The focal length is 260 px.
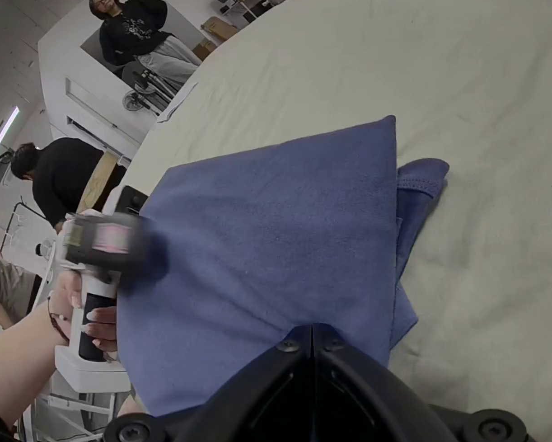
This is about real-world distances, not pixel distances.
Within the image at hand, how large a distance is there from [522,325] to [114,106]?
5108 millimetres

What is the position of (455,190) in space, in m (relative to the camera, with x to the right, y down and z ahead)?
(0.079, -0.014, 0.095)

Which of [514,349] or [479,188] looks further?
[479,188]

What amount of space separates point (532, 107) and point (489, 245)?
0.081 metres

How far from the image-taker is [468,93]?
10.6 centimetres

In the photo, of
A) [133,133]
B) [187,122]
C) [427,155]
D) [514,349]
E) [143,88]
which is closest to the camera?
[514,349]

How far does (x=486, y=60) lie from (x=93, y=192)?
4.822 feet

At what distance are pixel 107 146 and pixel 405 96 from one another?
6008 millimetres

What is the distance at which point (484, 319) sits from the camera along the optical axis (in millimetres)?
69

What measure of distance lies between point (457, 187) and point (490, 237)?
0.092ft

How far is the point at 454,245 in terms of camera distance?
0.296ft

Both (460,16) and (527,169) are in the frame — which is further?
(460,16)

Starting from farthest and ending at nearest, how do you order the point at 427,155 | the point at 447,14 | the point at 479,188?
the point at 447,14
the point at 427,155
the point at 479,188

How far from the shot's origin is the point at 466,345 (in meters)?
0.070

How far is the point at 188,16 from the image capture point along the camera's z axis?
4008mm

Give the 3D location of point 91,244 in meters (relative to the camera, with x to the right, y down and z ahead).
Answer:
(-0.134, 0.017, 0.156)

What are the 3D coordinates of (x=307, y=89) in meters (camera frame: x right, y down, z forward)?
(0.027, -0.126, 0.224)

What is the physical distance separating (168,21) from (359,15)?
6031mm

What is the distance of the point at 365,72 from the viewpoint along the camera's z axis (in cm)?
17.7

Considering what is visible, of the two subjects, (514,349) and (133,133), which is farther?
(133,133)

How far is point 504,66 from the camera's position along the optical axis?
92 millimetres

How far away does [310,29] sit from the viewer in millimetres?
320

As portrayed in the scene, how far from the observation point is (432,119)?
118 mm
